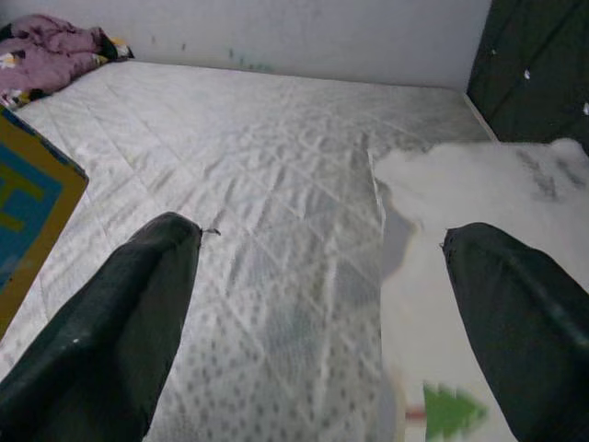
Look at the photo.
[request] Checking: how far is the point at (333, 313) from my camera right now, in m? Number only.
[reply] 0.492
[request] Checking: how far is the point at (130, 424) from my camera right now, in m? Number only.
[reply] 0.065
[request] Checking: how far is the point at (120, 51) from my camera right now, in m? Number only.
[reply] 1.422
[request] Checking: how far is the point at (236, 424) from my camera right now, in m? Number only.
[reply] 0.372
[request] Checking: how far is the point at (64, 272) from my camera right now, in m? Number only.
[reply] 0.529
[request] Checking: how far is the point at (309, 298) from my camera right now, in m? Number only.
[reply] 0.510
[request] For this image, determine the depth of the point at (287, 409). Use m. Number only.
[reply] 0.387
